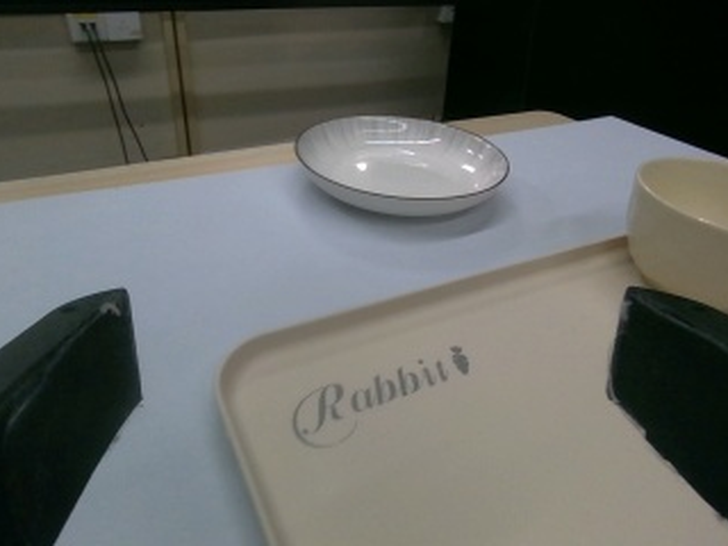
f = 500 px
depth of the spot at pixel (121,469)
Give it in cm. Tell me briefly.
The depth of the spot at pixel (121,469) is 19.9 cm.
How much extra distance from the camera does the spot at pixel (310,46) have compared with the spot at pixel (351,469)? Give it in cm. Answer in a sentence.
Behind the spot at pixel (351,469), at a greater camera distance, sits the spot at pixel (310,46), by 132.5 cm.
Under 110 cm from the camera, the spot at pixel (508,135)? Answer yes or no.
yes
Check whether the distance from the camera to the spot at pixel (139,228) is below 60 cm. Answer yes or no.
yes
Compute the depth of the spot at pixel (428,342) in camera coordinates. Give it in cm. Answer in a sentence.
From the lens, the spot at pixel (428,342) is about 27.5 cm away.
